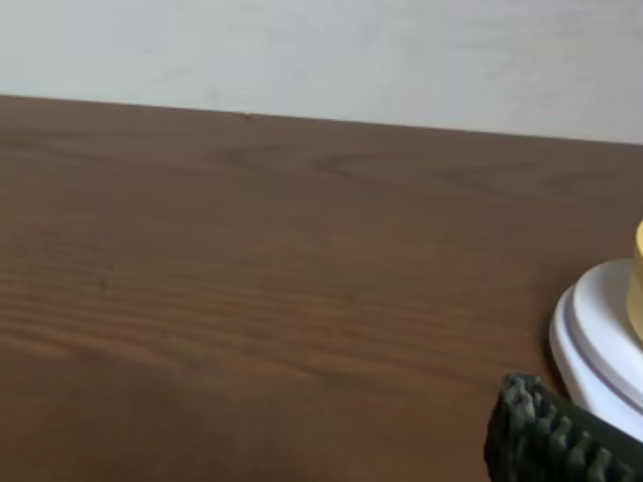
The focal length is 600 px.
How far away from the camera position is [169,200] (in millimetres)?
452

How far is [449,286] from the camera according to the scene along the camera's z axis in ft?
1.35

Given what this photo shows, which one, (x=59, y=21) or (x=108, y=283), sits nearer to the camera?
(x=108, y=283)

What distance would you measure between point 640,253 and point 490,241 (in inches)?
6.02

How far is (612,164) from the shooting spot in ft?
2.00

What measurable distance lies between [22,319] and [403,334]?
0.734ft

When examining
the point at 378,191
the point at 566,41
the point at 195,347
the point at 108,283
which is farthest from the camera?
the point at 566,41

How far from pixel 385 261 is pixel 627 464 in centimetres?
34.8

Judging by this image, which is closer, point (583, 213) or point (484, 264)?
point (484, 264)

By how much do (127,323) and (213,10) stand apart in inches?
13.40

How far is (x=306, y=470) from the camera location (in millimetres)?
281

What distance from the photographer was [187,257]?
0.40 metres

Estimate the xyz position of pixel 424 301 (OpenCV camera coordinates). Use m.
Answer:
(0.063, 0.038, 0.395)

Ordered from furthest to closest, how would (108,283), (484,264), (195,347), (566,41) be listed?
(566,41) > (484,264) > (108,283) > (195,347)

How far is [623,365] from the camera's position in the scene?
32.2 centimetres

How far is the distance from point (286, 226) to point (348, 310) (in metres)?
0.10

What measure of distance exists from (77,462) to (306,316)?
0.510 ft

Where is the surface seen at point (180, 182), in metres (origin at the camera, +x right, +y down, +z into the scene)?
(-0.117, -0.048, 0.478)

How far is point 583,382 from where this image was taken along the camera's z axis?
0.33 metres

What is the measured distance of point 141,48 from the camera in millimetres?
563

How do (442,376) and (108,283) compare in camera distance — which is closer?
(442,376)

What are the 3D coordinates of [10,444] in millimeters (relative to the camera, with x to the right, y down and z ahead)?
(-145, 95, 263)

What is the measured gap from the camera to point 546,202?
1.731ft
